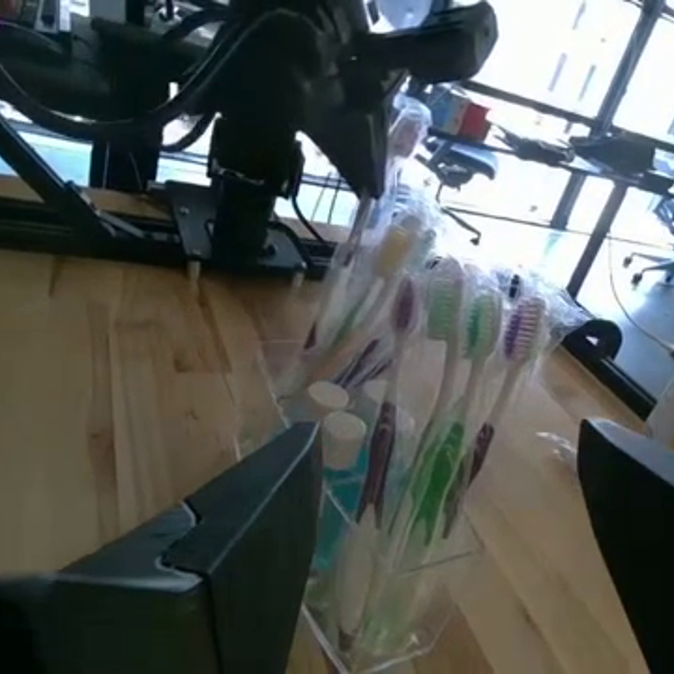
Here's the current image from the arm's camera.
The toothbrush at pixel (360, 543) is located 8 inches from the end effector's fingertips.
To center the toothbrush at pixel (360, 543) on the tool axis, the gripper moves 1 inch left and 5 inches down.
